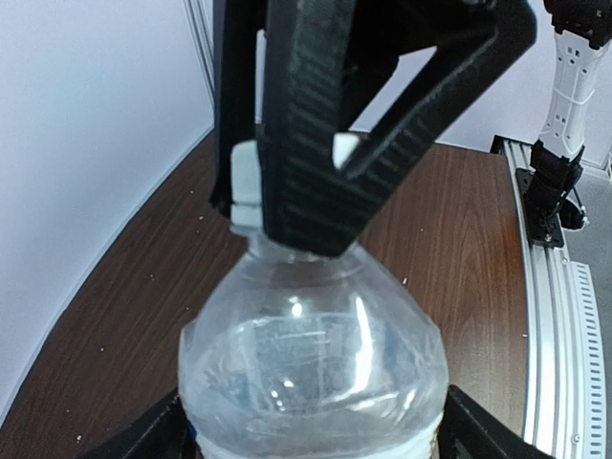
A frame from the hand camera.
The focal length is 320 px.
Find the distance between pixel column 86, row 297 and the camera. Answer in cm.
45.1 centimetres
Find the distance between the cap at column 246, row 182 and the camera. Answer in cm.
6.5 centimetres
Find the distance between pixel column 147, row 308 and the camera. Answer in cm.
43.1 centimetres
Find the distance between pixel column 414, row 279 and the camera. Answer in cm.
42.8 centimetres
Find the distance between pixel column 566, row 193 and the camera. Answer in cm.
41.9 centimetres
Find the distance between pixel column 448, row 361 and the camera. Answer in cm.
34.5 centimetres
